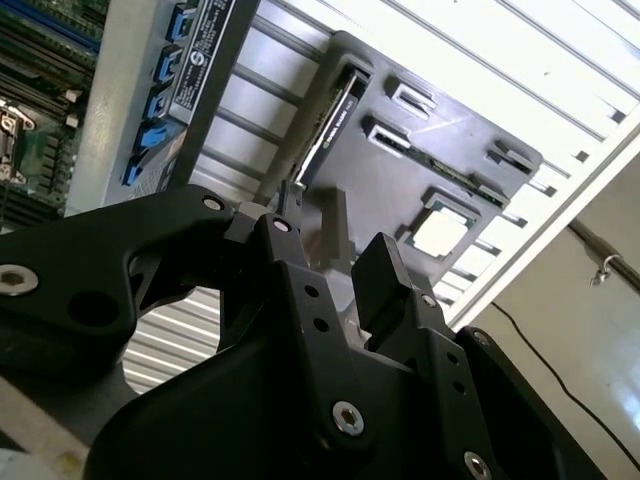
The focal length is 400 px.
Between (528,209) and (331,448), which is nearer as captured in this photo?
(331,448)

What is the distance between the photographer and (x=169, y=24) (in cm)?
17.5

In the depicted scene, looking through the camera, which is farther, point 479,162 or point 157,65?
point 479,162

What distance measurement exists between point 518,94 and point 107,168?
319 mm

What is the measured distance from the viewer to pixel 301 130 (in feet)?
1.126

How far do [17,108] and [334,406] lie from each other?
14.89 inches

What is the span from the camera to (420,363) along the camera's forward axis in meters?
0.092

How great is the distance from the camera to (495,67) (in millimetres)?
322

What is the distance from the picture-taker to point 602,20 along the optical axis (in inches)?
12.03

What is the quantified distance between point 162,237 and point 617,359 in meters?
2.295

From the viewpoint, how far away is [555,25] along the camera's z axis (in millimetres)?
307

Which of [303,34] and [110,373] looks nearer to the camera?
[110,373]

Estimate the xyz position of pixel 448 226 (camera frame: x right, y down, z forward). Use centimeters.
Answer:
(12.3, -1.2, 37.6)

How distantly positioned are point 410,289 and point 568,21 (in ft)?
1.011

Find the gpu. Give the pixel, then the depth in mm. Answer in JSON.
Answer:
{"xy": [325, 129], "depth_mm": 271}

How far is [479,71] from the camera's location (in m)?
0.323

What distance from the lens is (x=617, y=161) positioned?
0.364 meters

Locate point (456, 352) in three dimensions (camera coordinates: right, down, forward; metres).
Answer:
(0.033, 0.028, 0.096)
